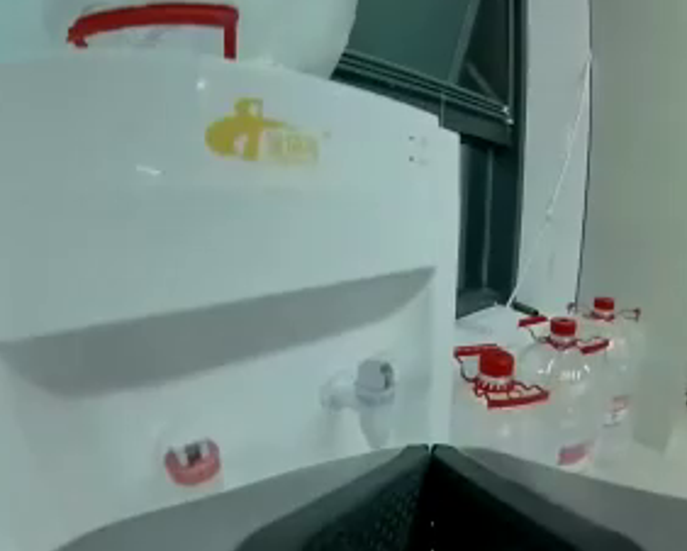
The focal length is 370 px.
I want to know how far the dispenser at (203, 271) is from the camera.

Estimated at 15.4 cm.

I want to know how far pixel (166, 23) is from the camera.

Estimated at 17.2 cm.

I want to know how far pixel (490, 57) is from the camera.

Estimated at 119.1 cm.

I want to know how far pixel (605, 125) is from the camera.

Estimated at 93.6 cm.

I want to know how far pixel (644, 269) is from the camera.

Estimated at 89.7 cm.

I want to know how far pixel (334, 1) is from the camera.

Estimated at 22.3 cm.

